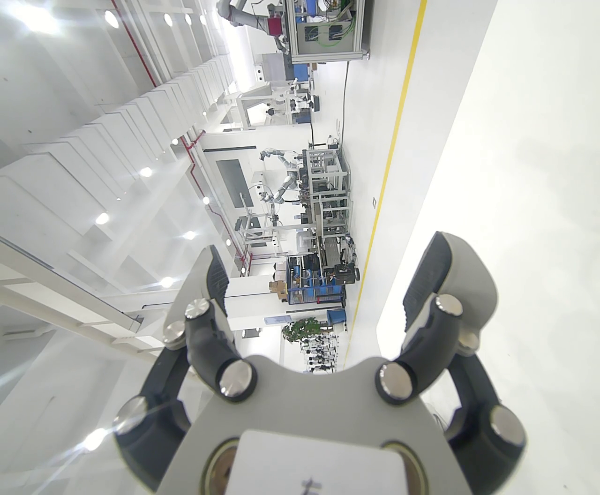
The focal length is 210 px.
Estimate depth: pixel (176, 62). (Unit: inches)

It's roughly 188.3 inches from the lens.

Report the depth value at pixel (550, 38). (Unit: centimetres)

The depth is 17.5 centimetres.

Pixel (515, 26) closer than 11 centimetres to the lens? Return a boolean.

False

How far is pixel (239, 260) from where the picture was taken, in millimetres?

Looks like 7195 millimetres.

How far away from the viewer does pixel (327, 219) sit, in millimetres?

Somewhere near 4785 millimetres.

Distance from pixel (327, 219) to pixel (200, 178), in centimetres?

The distance is about 406.3 centimetres.

